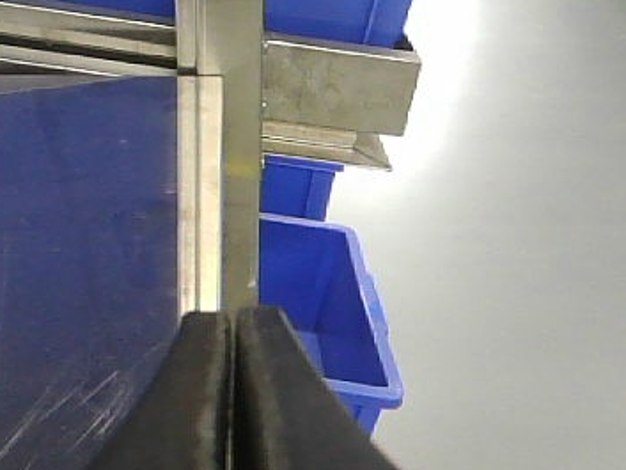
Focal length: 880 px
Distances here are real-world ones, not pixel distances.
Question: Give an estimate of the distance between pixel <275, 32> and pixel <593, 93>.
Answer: 2.31 metres

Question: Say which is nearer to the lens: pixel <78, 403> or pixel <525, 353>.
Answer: Pixel <78, 403>

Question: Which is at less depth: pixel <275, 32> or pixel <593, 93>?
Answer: Pixel <275, 32>

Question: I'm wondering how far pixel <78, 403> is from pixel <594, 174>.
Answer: 2.17 metres

